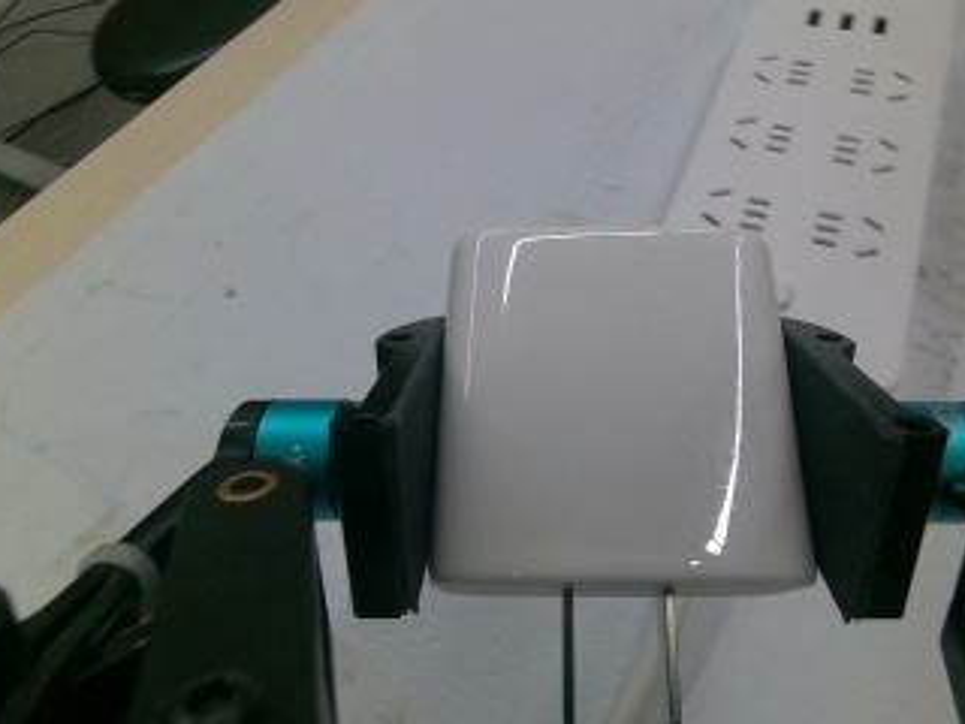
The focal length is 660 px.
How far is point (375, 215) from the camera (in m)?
0.30
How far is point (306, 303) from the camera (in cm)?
27.6
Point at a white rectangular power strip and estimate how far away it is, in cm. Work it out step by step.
Pixel: (812, 155)
Edge pixels: (693, 154), (928, 193)
Size in pixels = sqrt((928 - 693)^2 + (193 - 154)^2) = 238 px
Physical size: about 8.7 cm
Distance = focal length * physical size / size in pixels = 660 * 8.7 / 238 = 24.1 cm
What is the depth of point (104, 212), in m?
0.33
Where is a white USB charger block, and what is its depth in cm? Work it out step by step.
Pixel: (622, 484)
Edge pixels: (622, 233), (622, 592)
Size in pixels = 592 - 233 = 359 px
Physical size: about 5.0 cm
Distance = focal length * physical size / size in pixels = 660 * 5.0 / 359 = 9.2 cm
